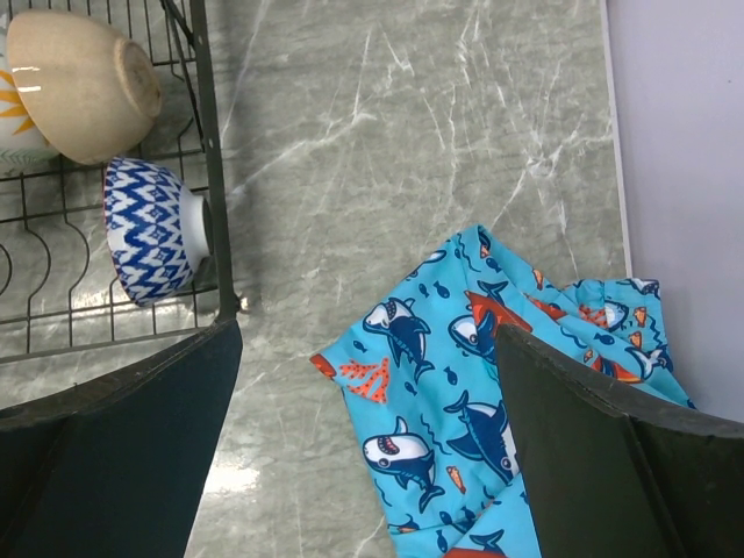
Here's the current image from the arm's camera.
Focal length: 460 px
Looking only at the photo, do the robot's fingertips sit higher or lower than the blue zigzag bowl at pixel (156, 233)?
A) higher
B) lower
B
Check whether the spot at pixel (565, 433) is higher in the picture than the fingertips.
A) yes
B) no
B
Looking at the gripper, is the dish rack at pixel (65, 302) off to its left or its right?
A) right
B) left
B
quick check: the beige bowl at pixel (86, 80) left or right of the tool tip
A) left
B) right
A
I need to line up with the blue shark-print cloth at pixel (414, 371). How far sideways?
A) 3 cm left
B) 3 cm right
B
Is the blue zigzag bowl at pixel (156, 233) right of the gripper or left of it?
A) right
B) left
B
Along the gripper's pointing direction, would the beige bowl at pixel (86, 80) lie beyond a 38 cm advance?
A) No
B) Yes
A
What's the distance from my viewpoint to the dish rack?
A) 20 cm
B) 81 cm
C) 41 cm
C
